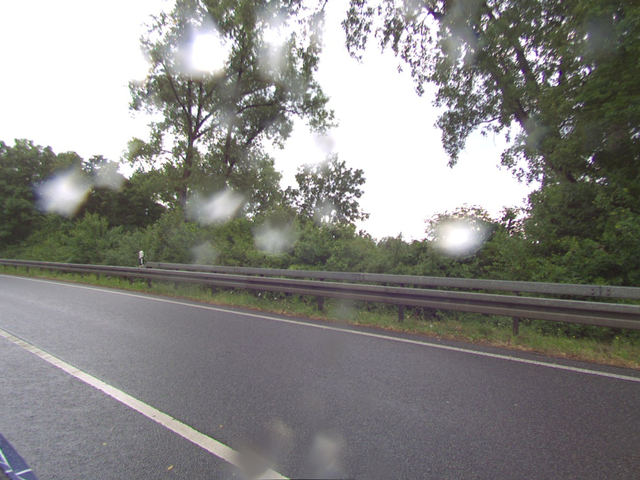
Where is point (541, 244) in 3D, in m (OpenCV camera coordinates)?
(4.70, 0.08, 8.65)

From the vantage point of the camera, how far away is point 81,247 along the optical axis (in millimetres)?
20822

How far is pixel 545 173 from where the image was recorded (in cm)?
1528

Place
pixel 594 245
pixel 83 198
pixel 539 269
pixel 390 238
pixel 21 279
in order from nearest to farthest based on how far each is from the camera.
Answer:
1. pixel 594 245
2. pixel 539 269
3. pixel 390 238
4. pixel 21 279
5. pixel 83 198

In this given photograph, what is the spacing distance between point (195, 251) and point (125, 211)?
1654 centimetres

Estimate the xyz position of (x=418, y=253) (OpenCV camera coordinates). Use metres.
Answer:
(2.63, 0.36, 10.79)

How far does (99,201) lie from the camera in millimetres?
27039

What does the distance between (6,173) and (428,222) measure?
34367mm

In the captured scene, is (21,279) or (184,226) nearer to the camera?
(184,226)

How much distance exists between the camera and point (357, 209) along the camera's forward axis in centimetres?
3555

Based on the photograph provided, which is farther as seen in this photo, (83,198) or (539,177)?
(83,198)

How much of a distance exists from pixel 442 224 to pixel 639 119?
21.1ft

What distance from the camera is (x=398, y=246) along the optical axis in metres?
9.74

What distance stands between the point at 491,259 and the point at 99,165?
99.2 feet

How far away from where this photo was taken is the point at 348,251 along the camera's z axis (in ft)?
37.3

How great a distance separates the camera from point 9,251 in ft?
102

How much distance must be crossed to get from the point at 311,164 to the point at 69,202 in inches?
851

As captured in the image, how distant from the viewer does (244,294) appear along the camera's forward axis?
40.7 ft

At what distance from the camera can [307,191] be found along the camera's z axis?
3806cm

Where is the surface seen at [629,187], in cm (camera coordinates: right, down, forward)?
(550, -90, 727)

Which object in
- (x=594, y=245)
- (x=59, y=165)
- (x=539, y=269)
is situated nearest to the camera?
(x=594, y=245)

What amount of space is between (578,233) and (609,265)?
159cm

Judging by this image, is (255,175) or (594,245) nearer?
(594,245)
